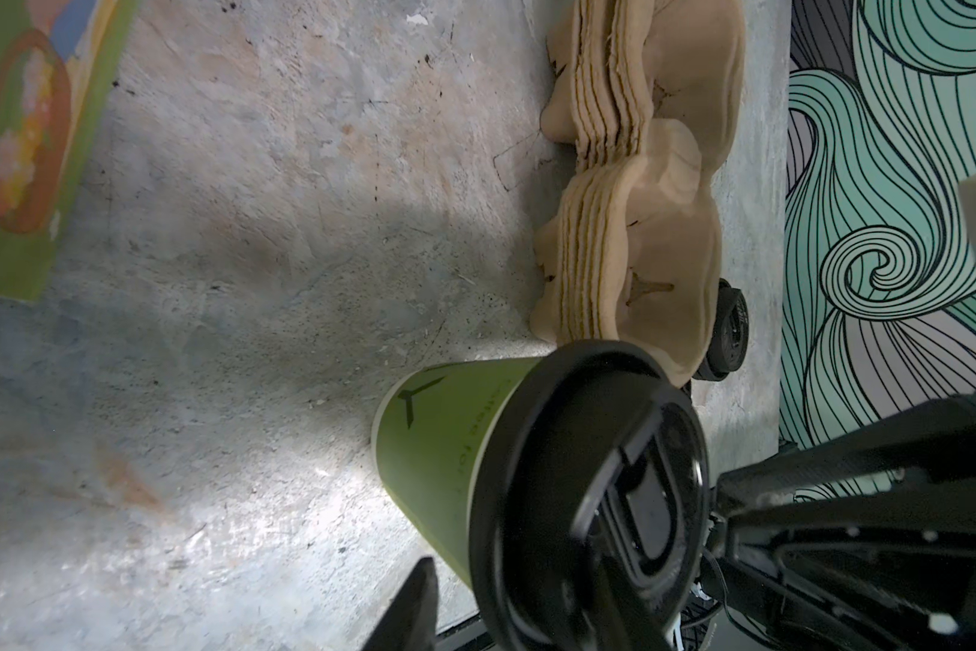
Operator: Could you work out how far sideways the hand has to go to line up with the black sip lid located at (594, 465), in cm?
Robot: 2 right
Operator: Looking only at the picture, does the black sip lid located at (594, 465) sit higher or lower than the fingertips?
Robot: higher
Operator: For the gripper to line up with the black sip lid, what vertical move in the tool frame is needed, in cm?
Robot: 3 up
